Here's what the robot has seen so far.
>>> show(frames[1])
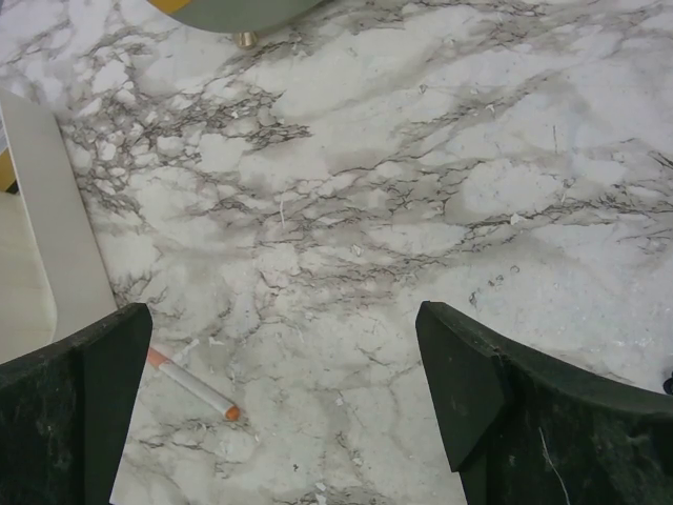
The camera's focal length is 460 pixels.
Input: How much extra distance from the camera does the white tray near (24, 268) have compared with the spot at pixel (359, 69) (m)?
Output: 0.09 metres
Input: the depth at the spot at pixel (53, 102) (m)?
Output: 0.56 metres
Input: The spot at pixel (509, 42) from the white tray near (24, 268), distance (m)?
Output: 0.54 metres
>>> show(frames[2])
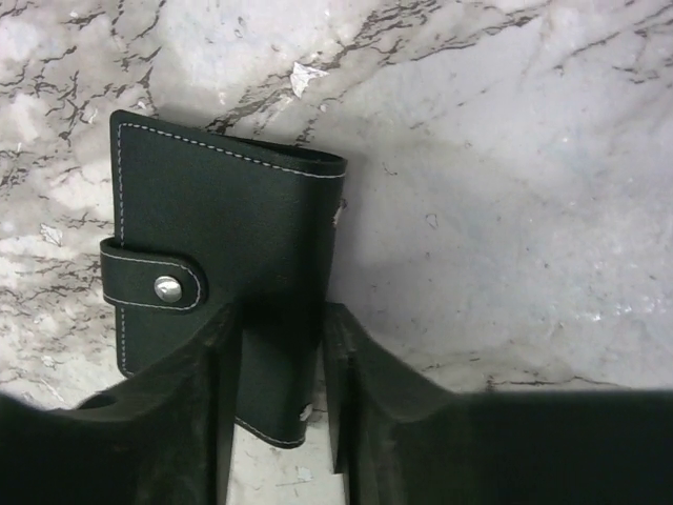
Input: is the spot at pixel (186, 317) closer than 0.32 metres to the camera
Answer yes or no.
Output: Yes
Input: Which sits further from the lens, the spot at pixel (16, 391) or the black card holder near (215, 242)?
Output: The spot at pixel (16, 391)
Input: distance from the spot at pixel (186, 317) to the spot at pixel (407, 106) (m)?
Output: 0.10 metres
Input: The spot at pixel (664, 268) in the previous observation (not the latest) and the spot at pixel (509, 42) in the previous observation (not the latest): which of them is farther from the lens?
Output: The spot at pixel (509, 42) in the previous observation (not the latest)
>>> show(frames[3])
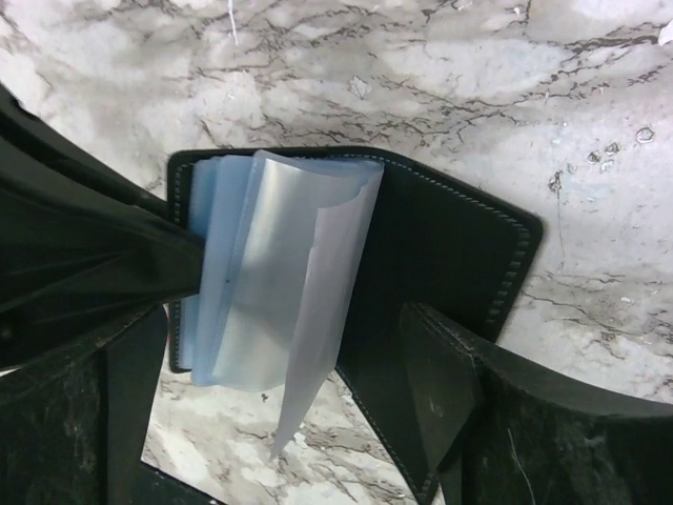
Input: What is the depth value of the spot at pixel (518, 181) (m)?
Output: 0.21 metres
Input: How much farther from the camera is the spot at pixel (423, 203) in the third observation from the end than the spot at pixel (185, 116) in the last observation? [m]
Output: 0.11 metres
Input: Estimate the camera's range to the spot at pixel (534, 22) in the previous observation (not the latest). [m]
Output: 0.11 metres
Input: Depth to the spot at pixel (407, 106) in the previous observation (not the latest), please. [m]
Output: 0.12 metres
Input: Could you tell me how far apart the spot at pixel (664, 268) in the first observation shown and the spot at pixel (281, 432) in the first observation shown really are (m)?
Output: 0.30 metres
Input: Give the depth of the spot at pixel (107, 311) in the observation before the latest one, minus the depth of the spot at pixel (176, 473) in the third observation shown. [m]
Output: -0.13 metres
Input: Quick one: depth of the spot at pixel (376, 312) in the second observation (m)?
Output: 0.15 metres
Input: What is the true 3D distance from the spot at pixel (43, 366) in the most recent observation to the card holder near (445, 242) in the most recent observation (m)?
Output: 0.17 metres
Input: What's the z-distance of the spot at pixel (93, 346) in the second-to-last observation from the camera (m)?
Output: 0.19 metres
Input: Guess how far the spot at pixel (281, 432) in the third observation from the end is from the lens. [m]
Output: 0.38 metres
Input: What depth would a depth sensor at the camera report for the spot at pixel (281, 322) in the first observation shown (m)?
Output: 0.39 metres
